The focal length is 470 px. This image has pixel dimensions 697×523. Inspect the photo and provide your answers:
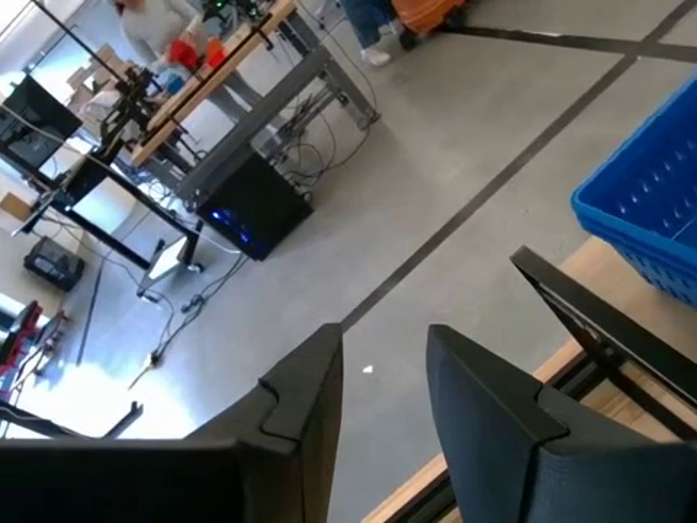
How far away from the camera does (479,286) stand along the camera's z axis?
1.65m

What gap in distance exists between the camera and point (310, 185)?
9.679ft

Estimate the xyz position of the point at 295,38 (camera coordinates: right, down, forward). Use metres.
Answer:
(-0.304, -1.282, 2.704)

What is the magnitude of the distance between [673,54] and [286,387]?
7.143 feet

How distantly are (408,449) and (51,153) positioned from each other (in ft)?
9.27

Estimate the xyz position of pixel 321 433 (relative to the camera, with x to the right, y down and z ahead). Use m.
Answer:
(-0.004, 0.026, 0.070)

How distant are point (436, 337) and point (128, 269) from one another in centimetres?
470.2

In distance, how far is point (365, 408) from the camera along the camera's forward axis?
166.1 cm

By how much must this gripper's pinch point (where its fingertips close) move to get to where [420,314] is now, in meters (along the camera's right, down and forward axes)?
(0.258, 0.178, 1.649)

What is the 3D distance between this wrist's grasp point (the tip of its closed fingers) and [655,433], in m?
0.31

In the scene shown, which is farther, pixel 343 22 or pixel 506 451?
pixel 343 22

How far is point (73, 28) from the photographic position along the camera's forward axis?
138.23 inches

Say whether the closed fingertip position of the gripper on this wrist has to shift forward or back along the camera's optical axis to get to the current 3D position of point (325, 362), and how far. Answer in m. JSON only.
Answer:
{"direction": "back", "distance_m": 0.027}

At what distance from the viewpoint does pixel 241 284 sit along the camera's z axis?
2827mm

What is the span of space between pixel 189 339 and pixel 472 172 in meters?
1.89

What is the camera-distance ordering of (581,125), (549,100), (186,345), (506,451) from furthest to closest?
1. (186,345)
2. (549,100)
3. (581,125)
4. (506,451)

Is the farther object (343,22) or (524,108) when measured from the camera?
(343,22)

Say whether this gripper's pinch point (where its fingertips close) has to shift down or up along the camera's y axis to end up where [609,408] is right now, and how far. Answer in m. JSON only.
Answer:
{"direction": "down", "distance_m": 0.091}

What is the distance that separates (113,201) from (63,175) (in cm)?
118.9

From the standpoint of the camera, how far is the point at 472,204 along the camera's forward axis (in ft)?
6.33

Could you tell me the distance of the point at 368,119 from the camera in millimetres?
2961

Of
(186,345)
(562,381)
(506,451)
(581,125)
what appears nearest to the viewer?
(506,451)

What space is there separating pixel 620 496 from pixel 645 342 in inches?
7.06

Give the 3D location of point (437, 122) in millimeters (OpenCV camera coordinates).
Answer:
(470, -730, 2476)

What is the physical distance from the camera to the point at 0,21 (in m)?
3.93

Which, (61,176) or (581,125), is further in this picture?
(61,176)

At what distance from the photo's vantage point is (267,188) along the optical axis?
2696mm
